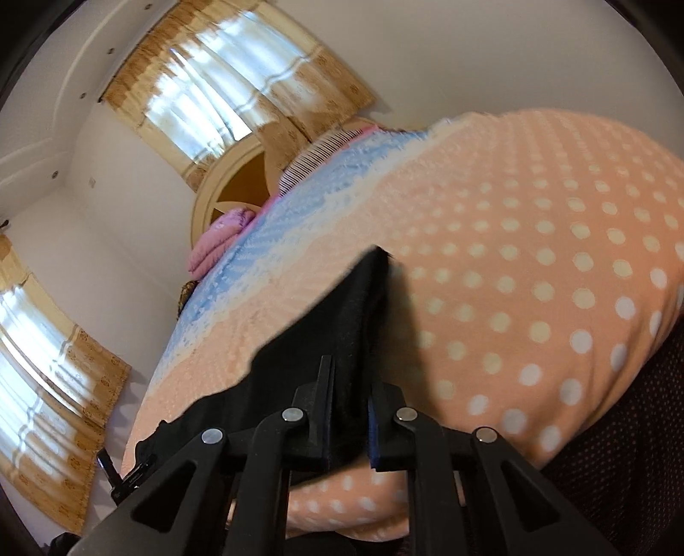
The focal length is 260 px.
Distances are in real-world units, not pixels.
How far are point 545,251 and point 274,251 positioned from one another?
2.136ft

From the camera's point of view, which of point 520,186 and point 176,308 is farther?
point 176,308

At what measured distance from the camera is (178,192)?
1.772 meters

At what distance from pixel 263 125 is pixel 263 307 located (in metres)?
1.665

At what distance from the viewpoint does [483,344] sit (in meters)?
0.100

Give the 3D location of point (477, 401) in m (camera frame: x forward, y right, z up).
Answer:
(0.087, 0.052, -0.042)

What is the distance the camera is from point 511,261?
0.111 metres

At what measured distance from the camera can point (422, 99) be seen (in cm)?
147.7

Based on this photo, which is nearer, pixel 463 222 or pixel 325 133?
pixel 463 222

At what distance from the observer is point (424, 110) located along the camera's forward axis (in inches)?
60.27

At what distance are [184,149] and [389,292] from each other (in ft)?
7.213

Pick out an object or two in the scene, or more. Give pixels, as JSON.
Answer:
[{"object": "pants", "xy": [342, 325]}]

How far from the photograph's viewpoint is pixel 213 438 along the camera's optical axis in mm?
61

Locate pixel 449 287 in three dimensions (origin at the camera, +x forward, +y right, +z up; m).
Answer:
(0.133, 0.057, 0.003)

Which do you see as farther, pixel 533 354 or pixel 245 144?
pixel 245 144

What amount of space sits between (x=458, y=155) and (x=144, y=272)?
2881 millimetres

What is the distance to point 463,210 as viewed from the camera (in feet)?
0.547

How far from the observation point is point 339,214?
0.479m
